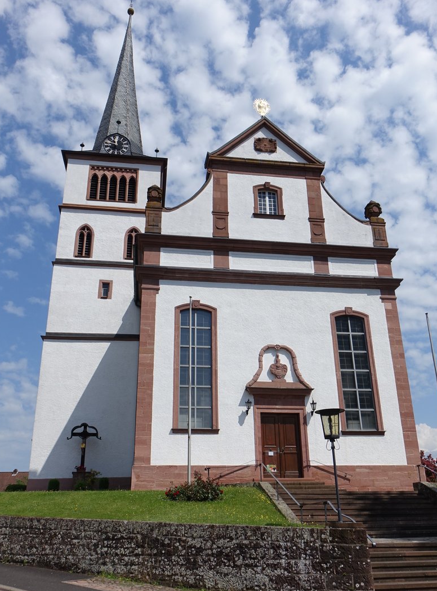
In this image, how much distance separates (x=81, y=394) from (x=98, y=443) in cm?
266

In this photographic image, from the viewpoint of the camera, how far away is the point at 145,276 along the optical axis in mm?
19272

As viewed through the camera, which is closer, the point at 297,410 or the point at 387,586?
the point at 387,586

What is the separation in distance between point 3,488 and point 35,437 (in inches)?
1273

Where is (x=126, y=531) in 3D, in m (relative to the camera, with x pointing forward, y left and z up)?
(10.83, 1.98, -5.07)

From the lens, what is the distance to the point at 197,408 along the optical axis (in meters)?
17.7

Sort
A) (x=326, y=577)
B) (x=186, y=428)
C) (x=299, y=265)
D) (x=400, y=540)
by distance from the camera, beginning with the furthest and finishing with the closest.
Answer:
(x=299, y=265)
(x=186, y=428)
(x=400, y=540)
(x=326, y=577)

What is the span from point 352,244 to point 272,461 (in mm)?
9578

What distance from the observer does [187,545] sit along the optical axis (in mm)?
10126

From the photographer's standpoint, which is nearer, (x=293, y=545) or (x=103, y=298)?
(x=293, y=545)

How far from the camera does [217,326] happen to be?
747 inches

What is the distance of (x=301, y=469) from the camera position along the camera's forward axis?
17500 mm

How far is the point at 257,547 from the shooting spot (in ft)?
31.5

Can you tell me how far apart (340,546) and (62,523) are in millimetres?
6449

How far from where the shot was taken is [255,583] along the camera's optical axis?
30.8 ft

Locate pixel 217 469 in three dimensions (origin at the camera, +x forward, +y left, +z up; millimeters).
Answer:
(16860, 47, -5806)

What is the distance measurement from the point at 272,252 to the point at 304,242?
1.54m

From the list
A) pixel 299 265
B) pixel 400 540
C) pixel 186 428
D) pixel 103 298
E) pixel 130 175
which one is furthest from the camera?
pixel 130 175

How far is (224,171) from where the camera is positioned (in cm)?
2198

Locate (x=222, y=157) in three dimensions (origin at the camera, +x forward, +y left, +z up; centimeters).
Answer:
(2205, -18, 592)

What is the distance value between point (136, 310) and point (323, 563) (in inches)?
843

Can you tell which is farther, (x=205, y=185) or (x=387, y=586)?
(x=205, y=185)

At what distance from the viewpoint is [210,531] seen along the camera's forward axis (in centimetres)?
1000
